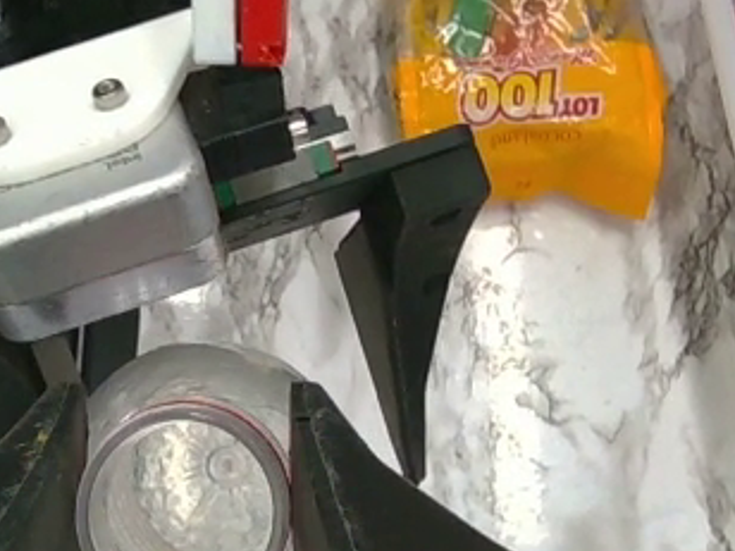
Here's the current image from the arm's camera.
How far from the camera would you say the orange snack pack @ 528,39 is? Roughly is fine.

around 49 centimetres

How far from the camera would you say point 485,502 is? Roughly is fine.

around 49 centimetres

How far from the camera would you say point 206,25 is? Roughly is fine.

around 14 centimetres

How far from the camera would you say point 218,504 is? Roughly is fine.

around 14 centimetres

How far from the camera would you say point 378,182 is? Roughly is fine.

around 22 centimetres

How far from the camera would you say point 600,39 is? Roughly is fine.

around 49 centimetres

